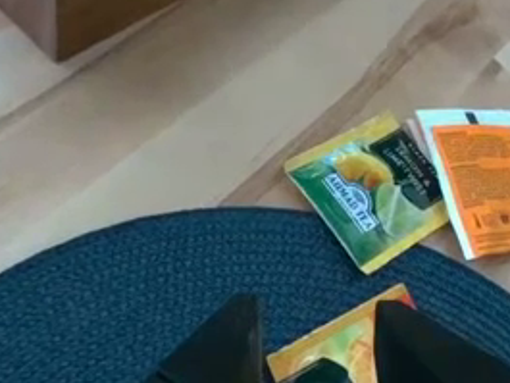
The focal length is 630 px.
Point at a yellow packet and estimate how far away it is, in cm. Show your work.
Location: (364, 178)
Edges: (338, 137), (410, 245)
Size in the image = sqrt((410 - 338)^2 + (245 - 137)^2) = 130 px
True size: about 6.5 cm
Distance = focal length * true size / size in the image = 630 * 6.5 / 130 = 31.5 cm
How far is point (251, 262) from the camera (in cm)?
27.2
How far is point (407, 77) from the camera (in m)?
0.354
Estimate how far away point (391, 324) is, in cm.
9.6
